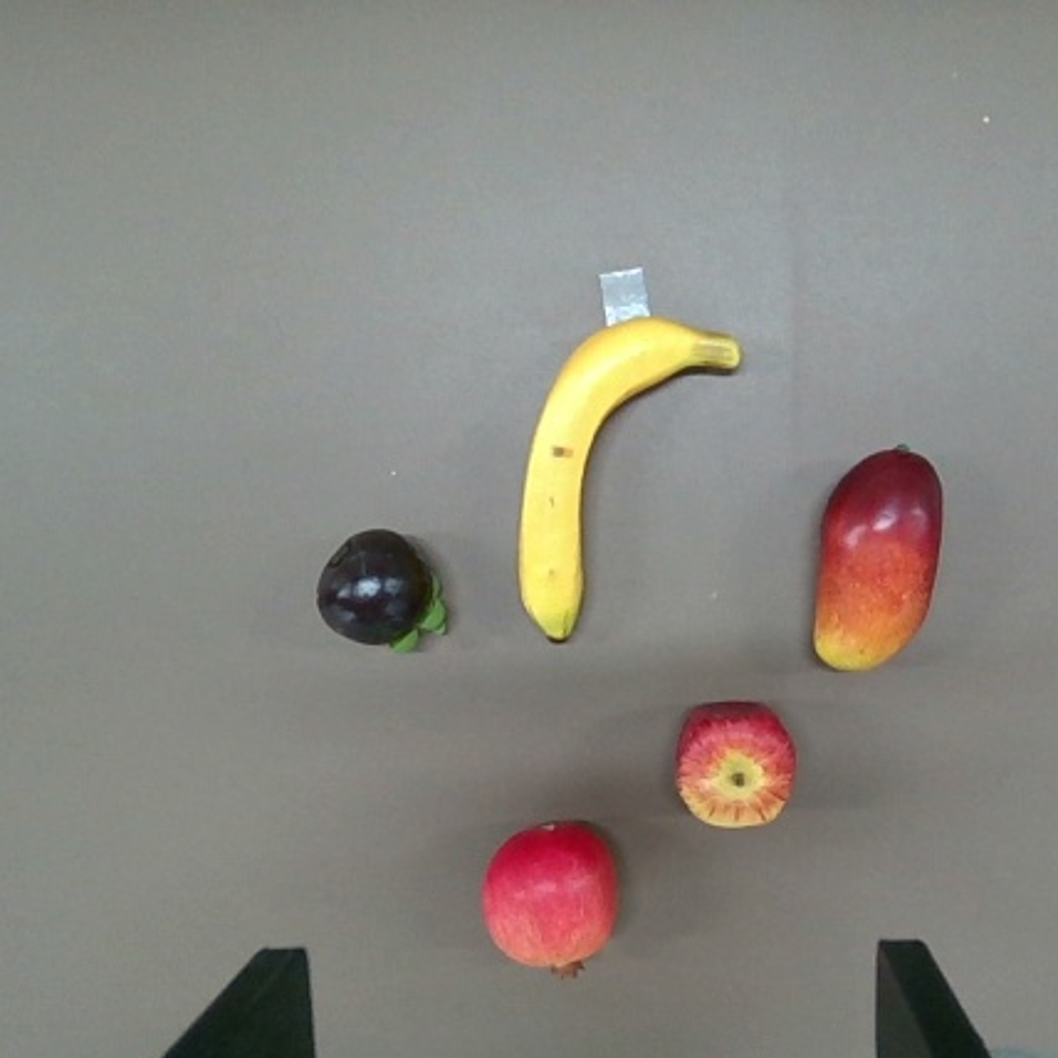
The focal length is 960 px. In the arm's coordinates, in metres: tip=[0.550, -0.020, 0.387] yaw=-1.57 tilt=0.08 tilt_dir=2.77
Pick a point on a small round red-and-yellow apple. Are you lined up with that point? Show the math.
Small round red-and-yellow apple: at (737, 752)
Spot straight below the gripper: (661, 601)
Error right in the picture ≈ 0.039 m
Error up in the picture ≈ -0.070 m
Picture right, in the arm's axes = (cos(yaw), sin(yaw)) = (cos(-1.57), sin(-1.57)) = (0.001, -1.000)
Picture up, in the arm's axes = (-sin(yaw), cos(yaw)) = (1.000, 0.001)
Move = error right · picture right + error up · picture up = 0.039 · (0.001, -1.000) + (-0.070) · (1.000, 0.001) = (-0.070, -0.039) m
Target = tip + move = (0.550, -0.020) + (-0.070, -0.039) = (0.480, -0.059) m
Length of the move = √((-0.070)² + (-0.039)²) = 0.080 m
Lined up (within 0.02 m)? 0.080 ≥ 0.02, so no
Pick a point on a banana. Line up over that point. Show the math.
Banana: at (639, 352)
Spot straight below the gripper: (661, 601)
Error right in the picture ≈ -0.009 m
Error up in the picture ≈ 0.138 m
Picture right, in the arm's axes = (cos(yaw), sin(yaw)) = (cos(-1.57), sin(-1.57)) = (0.001, -1.000)
Picture up, in the arm's axes = (-sin(yaw), cos(yaw)) = (1.000, 0.001)
Move = error right · picture right + error up · picture up = -0.009 · (0.001, -1.000) + 0.138 · (1.000, 0.001) = (0.138, 0.009) m
Target = tip + move = (0.550, -0.020) + (0.138, 0.009) = (0.688, -0.011) m
Length of the move = √(0.138² + 0.009²) = 0.138 m
Lined up before the move (within 0.02 m)? 0.138 ≥ 0.02, so no
